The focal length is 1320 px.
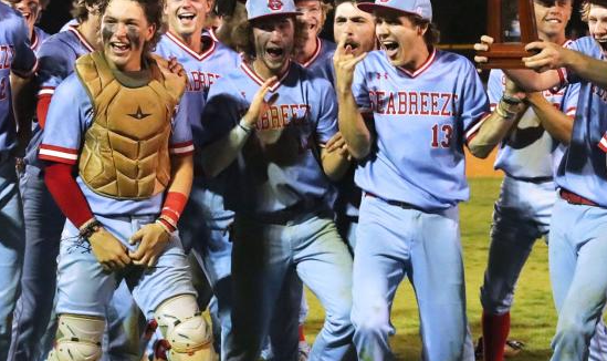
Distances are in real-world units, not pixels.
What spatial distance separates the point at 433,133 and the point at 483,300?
173 cm

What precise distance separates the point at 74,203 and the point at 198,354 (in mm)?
820

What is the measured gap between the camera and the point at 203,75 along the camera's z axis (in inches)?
273

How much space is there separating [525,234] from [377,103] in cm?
163

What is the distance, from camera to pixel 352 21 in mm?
7135

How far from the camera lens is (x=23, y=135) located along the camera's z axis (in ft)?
22.1

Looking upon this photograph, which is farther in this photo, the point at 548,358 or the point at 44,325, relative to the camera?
the point at 548,358

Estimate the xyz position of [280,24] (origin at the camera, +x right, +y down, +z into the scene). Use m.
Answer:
(-0.11, -0.76, 6.41)

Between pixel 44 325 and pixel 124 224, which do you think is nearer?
pixel 124 224

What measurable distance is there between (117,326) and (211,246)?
63cm

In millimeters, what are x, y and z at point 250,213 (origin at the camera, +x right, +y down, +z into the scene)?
(-258, 158, 6434)

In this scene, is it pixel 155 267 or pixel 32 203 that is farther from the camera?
pixel 32 203

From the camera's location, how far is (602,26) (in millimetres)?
6530

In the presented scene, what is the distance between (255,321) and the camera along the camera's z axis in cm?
634

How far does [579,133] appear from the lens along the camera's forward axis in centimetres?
641

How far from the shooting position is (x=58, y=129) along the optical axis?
218 inches

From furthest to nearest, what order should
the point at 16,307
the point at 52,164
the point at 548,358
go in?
1. the point at 548,358
2. the point at 16,307
3. the point at 52,164

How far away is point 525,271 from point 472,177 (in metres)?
6.95

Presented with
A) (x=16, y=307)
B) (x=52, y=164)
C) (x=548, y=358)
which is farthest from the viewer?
(x=548, y=358)

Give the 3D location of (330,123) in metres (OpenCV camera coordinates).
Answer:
(0.13, -0.28, 6.51)

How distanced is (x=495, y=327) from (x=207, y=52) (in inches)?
89.5

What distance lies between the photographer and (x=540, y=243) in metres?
13.5

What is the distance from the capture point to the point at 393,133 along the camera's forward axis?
20.5 ft
